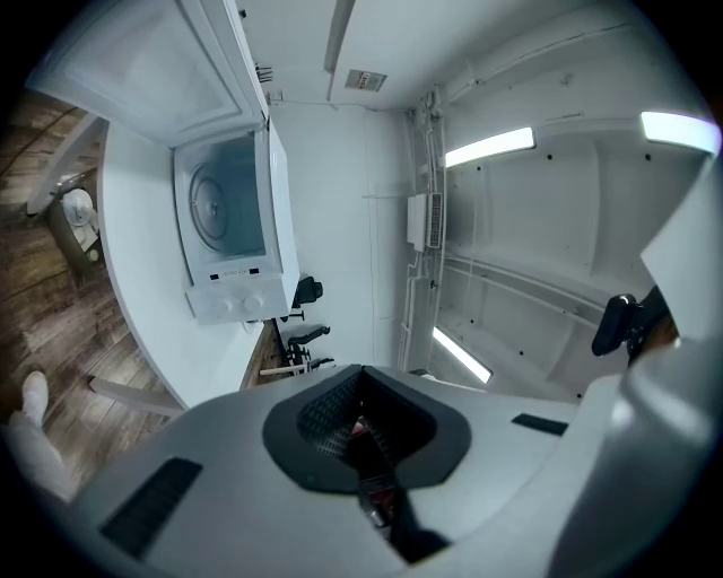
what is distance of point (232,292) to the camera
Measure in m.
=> 0.310 metres or so.
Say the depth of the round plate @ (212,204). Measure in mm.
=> It's roughly 353 millimetres from the lens.
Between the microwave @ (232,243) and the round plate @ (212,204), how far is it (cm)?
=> Best guess: 13.8 centimetres.
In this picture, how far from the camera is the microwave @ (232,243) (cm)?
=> 46.1 centimetres from the camera.
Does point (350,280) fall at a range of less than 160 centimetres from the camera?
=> No.
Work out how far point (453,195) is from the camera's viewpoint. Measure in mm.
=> About 2618 millimetres from the camera.
